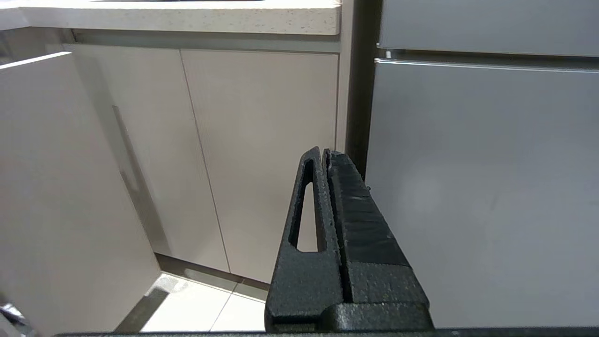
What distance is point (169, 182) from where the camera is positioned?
793mm

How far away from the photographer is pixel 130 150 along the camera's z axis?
772mm

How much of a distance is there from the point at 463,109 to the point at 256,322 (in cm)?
82.6

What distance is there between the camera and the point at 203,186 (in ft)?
2.498

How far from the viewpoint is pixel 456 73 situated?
0.389m

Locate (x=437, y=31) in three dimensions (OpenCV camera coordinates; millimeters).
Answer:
(166, -170, 375)

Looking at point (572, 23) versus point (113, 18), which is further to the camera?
point (113, 18)

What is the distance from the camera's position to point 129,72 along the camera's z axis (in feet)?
2.111

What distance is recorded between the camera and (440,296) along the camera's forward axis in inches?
23.81

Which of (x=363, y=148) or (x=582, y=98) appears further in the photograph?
(x=363, y=148)

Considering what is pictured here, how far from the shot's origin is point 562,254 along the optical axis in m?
0.471

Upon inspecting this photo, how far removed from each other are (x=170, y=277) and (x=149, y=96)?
2.180ft

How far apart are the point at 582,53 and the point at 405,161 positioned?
0.766 ft

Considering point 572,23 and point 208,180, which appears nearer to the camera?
point 572,23

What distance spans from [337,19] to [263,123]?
0.785ft

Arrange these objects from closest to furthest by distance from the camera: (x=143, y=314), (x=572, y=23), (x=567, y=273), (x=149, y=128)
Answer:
(x=572, y=23) < (x=567, y=273) < (x=149, y=128) < (x=143, y=314)

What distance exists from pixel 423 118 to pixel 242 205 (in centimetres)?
48.2

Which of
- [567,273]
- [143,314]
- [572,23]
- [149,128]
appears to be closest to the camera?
[572,23]

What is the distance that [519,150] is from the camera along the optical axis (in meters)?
0.410

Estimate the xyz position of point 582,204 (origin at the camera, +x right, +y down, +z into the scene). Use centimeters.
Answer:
(38.6, 4.9, 42.1)

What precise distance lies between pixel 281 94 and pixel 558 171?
0.438 meters

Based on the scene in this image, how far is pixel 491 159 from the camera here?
1.409 feet

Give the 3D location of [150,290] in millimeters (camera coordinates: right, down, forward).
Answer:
(-510, 404, 1008)
